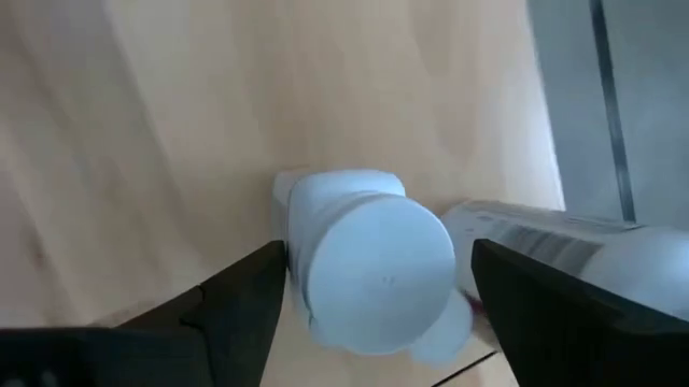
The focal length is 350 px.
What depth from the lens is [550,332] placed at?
0.232ft

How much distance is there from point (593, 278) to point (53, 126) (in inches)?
8.79

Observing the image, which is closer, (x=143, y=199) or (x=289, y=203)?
(x=289, y=203)

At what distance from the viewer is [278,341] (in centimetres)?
16.0

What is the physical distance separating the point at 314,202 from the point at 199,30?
90 mm

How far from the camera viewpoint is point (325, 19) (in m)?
0.150

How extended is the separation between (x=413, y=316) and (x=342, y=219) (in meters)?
0.033

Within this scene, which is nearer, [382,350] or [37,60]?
[382,350]

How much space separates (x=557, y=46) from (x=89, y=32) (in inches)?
53.18

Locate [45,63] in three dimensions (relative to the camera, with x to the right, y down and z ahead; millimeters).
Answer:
(-139, -59, 157)

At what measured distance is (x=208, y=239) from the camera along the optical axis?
14.7 centimetres

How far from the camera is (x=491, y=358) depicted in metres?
0.205

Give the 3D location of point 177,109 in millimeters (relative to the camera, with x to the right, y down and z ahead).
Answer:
(-69, -34, 137)

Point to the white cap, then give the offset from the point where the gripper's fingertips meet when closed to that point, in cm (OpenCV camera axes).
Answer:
(370,273), offset (-0.6, 0.1, -2.3)

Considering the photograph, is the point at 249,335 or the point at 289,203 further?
the point at 289,203

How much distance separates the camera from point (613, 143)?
1.272m

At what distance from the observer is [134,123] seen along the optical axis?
170mm

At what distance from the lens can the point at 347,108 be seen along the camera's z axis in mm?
158
